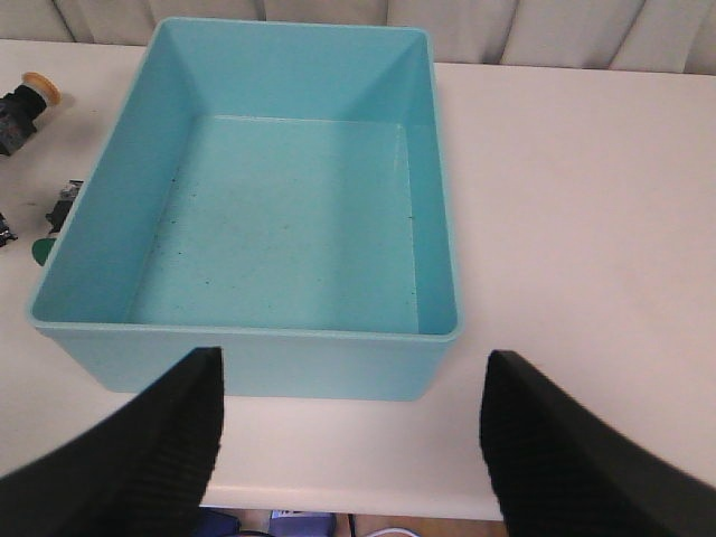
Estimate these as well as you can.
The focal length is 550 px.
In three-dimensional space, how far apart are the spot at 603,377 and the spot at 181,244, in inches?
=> about 13.4 inches
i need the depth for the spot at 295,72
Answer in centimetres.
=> about 51.5 centimetres
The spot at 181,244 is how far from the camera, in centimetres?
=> about 45.2 centimetres
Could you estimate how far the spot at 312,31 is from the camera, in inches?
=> about 19.0 inches
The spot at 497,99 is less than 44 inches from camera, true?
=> yep
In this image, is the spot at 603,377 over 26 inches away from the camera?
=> nope
